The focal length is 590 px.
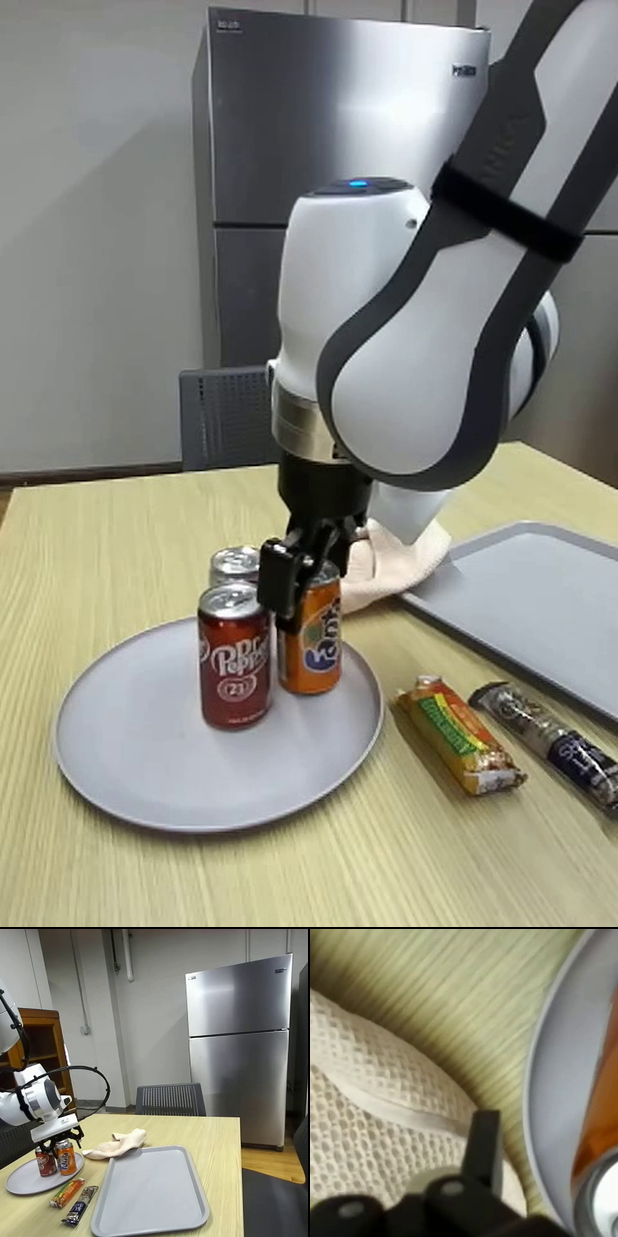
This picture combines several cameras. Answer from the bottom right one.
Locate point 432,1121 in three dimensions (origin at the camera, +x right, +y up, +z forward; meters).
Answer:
(-0.012, -0.015, 0.229)

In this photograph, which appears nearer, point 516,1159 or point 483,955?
point 483,955

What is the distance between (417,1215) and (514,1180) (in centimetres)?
15.3

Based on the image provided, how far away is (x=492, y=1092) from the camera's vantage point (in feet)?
0.84

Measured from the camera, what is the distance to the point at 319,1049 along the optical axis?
0.744ft

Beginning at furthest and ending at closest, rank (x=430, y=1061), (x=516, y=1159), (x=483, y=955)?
(x=516, y=1159), (x=430, y=1061), (x=483, y=955)

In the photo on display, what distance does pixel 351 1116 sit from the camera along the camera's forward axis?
24.9cm

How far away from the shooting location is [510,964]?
22.2cm

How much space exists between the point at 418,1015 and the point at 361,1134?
0.05 metres

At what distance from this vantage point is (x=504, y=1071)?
249mm

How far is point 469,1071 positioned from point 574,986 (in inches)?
2.64

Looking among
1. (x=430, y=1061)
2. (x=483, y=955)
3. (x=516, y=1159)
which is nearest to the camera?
(x=483, y=955)

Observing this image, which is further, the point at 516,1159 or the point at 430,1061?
the point at 516,1159

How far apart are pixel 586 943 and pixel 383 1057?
3.39 inches

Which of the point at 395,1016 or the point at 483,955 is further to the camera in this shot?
the point at 395,1016

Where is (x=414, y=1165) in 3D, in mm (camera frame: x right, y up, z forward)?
(-20, -35, 255)

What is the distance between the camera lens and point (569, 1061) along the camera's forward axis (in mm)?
226

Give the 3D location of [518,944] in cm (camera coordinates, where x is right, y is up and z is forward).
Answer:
(2.1, 5.1, 21.7)

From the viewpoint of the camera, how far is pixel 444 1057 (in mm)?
253

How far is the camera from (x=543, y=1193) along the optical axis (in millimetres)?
255

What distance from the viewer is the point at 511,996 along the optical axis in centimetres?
22.9

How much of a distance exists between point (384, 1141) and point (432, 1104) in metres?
0.03
